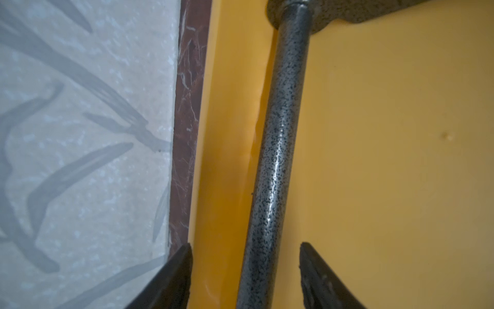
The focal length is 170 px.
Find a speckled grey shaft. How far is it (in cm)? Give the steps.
Pixel: (258, 276)
Edges: (259, 155), (292, 159)
Apparent size = sqrt((292 - 259)**2 + (159 - 155)**2) = 33 px
Physical size ~ 2.0 cm
Depth = focal length * physical size / apparent size = 170 * 2.0 / 33 = 10.3 cm
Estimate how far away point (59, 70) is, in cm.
19.2
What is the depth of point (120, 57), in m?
0.232
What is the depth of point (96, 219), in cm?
24.1
